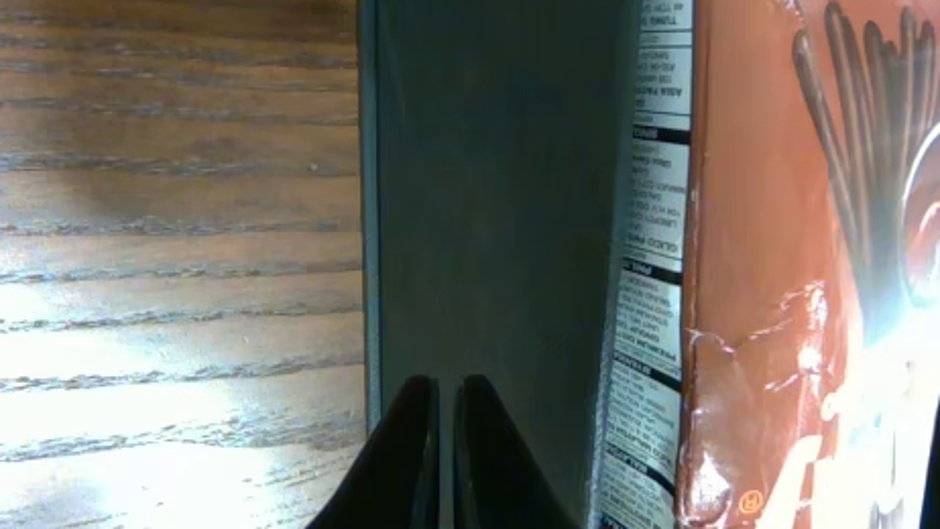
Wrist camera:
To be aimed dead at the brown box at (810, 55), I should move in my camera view up.
